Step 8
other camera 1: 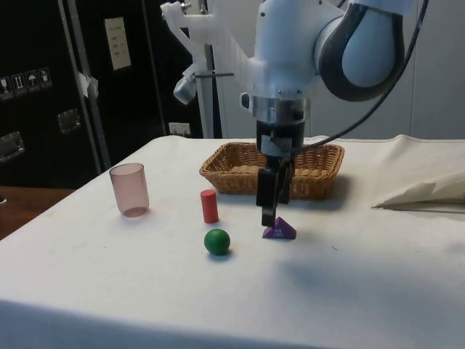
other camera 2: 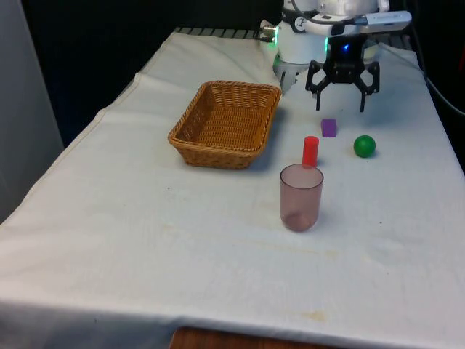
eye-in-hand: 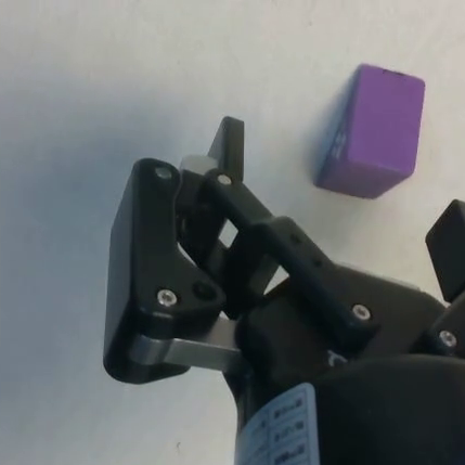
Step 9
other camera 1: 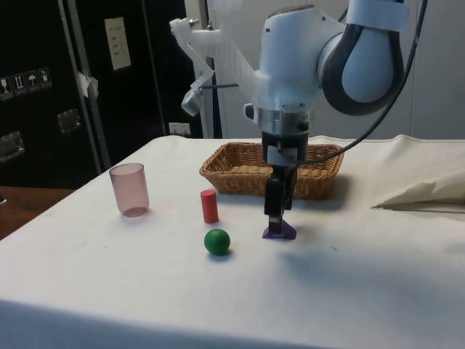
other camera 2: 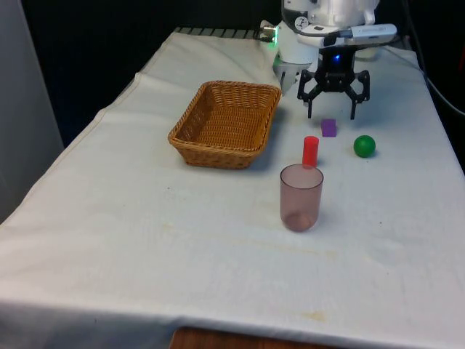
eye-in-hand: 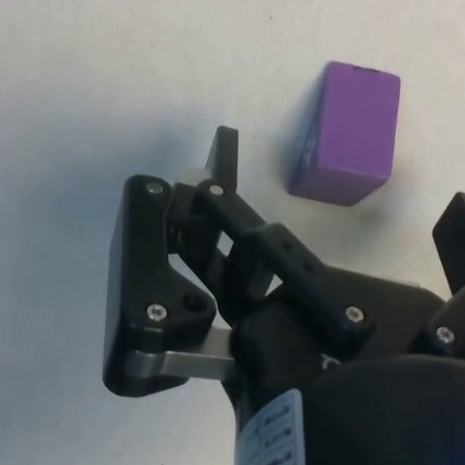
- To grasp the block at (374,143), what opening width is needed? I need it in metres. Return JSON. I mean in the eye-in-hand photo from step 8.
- {"answer_m": 0.034}
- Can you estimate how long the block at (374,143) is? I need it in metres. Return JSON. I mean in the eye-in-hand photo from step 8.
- {"answer_m": 0.057}
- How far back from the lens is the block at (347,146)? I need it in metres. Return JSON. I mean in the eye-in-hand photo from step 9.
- {"answer_m": 0.244}
